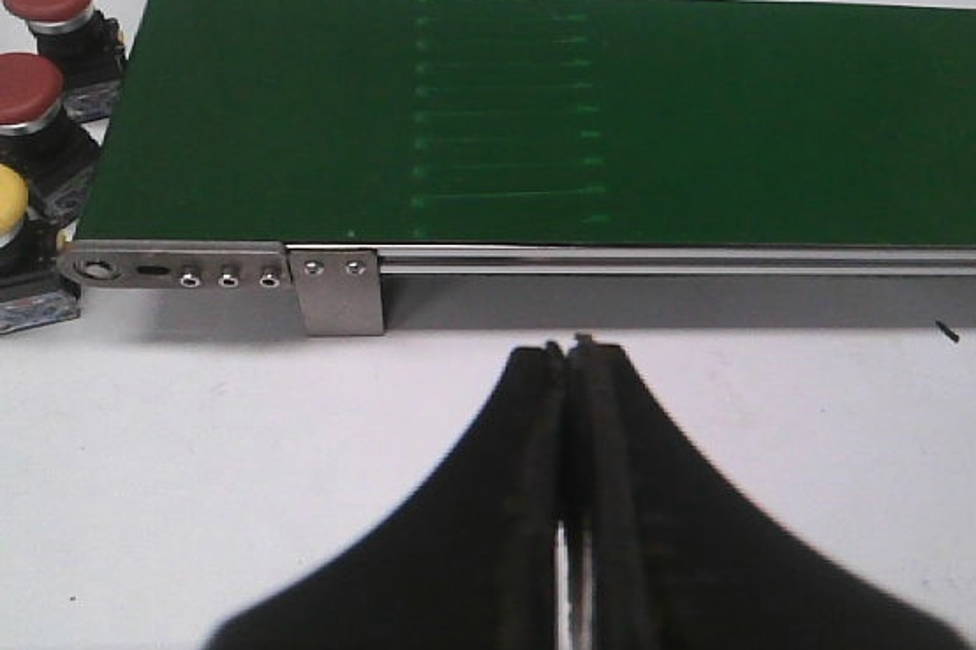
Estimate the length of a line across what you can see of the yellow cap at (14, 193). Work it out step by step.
Actual size ≈ 2.2 cm
Opposite edges: (14, 171), (14, 229)
Size in pixels = 229 - 171 = 58 px
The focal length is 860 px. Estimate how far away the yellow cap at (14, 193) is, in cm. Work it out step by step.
Depth = focal length · actual size / size in pixels = 860 · 2.2 / 58 = 32.6 cm
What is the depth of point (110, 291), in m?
0.383
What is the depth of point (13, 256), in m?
0.335
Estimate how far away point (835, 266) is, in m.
0.366
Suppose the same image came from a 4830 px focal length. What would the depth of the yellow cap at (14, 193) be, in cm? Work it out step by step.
Depth = focal length · actual size / size in pixels = 4830 · 2.2 / 58 = 183.2 cm
